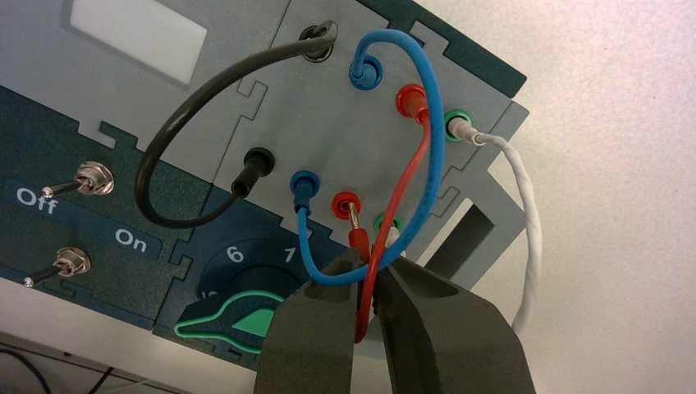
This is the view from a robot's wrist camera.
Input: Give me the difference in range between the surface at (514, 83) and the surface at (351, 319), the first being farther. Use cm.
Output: 7.0 centimeters.
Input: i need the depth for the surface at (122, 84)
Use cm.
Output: 14.8 centimeters.
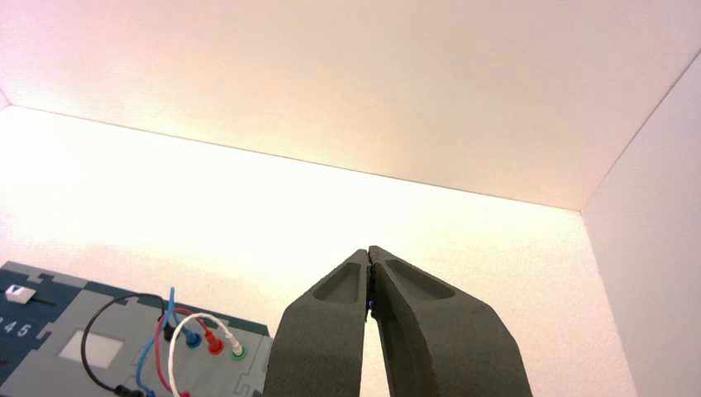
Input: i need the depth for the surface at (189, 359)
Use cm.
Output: 32.2 centimeters.
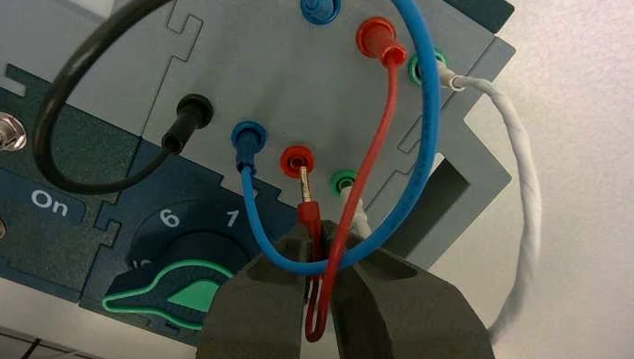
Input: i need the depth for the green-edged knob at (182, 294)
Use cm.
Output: 16.8 centimeters.
